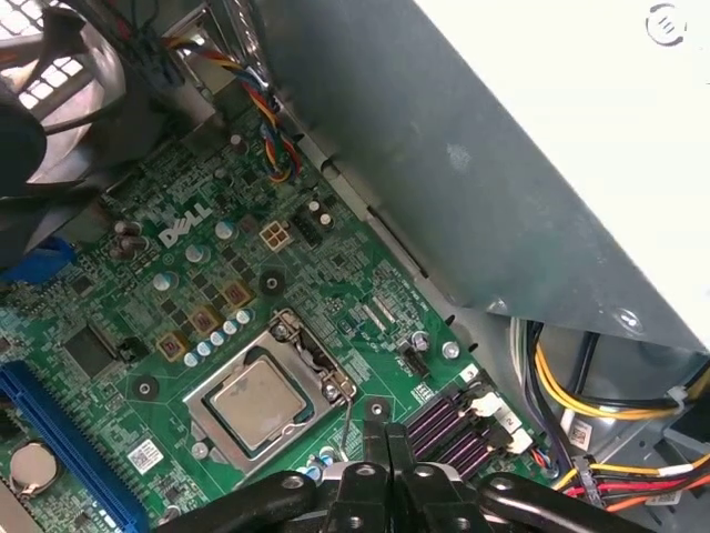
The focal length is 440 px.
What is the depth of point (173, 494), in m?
0.192
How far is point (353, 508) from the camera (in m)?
0.089
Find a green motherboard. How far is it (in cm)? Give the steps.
Pixel: (144, 308)
Opposite edges: (103, 456), (359, 221)
Size in the image = sqrt((359 - 103)**2 + (456 - 221)**2) = 348 px
True size ~ 15.5 cm
Distance from the camera = focal length * true size / size in the image = 440 * 15.5 / 348 = 19.6 cm
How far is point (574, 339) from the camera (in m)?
0.210
